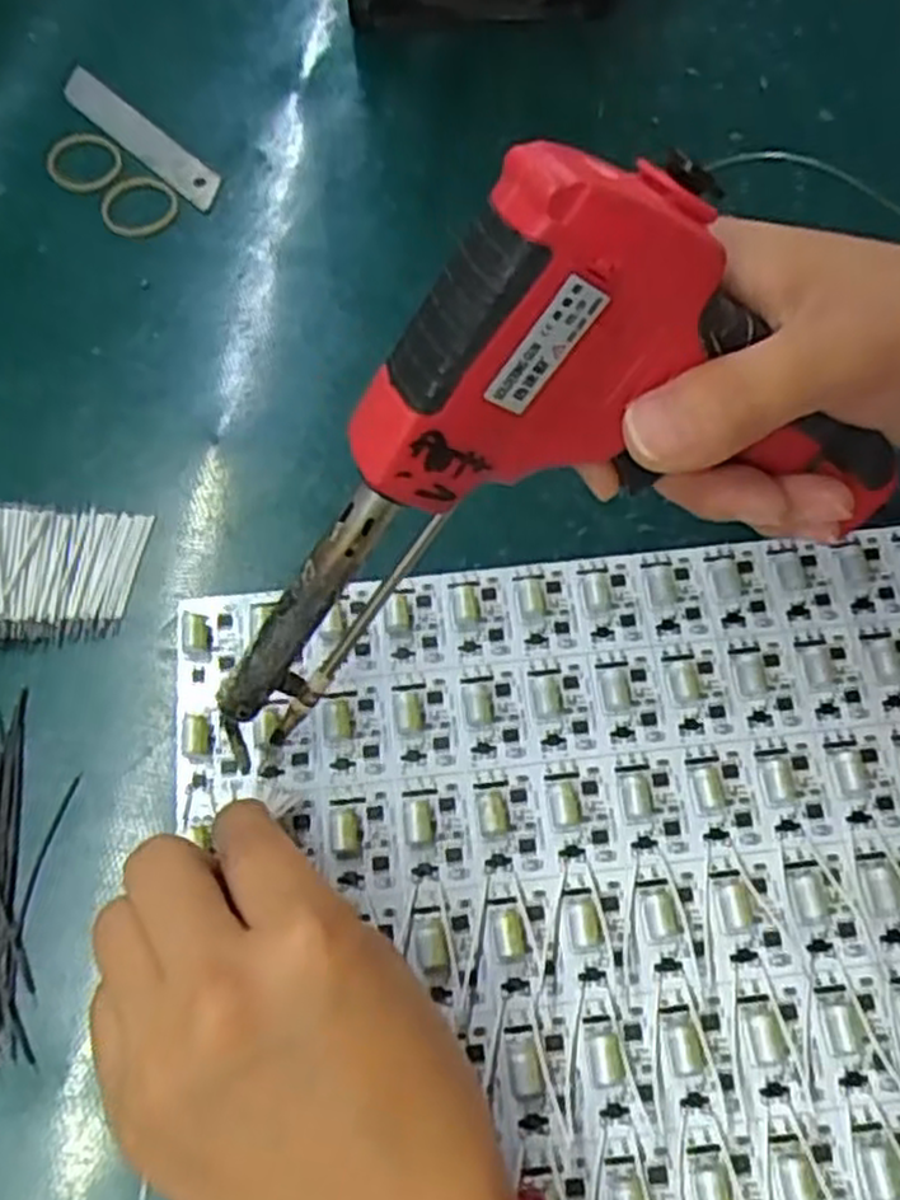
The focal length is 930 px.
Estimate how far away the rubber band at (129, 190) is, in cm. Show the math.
Endpoints: (100, 208), (179, 208)
Actual span ≈ 3.3 cm
Span in pixels = 179 − 100 = 79 px
Distance from the camera = focal length × actual span ÷ span in pixels = 930 × 3.3 ÷ 79 = 38.8 cm
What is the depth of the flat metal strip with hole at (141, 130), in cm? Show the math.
Endpoints: (68, 78), (216, 198)
Actual span ≈ 8.2 cm
Span in pixels = √((216 − 68)² + (198 − 78)²) = 191 px
Distance from the camera = focal length × actual span ÷ span in pixels = 930 × 8.2 ÷ 191 = 39.9 cm
